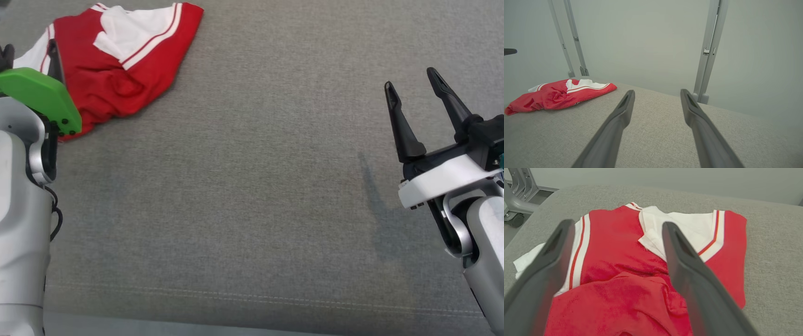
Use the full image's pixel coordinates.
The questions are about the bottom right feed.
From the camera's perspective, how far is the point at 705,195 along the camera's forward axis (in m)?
0.382

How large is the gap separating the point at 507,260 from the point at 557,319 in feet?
0.490

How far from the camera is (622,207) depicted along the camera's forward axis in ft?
1.062

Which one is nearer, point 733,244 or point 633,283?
point 633,283

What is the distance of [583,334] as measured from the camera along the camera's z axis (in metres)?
0.205

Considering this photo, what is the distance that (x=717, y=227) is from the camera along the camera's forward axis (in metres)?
0.299

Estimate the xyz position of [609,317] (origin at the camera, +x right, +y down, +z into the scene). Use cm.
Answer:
(-4.0, 6.0, 20.7)

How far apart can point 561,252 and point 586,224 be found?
221 millimetres

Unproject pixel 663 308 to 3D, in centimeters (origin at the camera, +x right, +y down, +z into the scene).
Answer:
(0.8, 4.8, 20.3)

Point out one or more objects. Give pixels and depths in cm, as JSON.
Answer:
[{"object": "crumpled red garment", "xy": [613, 303], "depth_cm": 21.3}]

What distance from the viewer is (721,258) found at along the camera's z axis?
252 millimetres

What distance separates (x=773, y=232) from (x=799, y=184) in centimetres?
41.0

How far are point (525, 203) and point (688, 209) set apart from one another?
24.88 inches

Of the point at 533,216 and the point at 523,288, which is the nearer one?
the point at 523,288

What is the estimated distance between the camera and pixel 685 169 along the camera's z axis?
0.637 meters

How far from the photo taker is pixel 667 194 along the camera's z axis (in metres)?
0.374

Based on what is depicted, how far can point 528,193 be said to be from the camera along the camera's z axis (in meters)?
0.748

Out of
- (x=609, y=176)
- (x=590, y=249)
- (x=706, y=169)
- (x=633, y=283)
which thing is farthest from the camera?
(x=609, y=176)
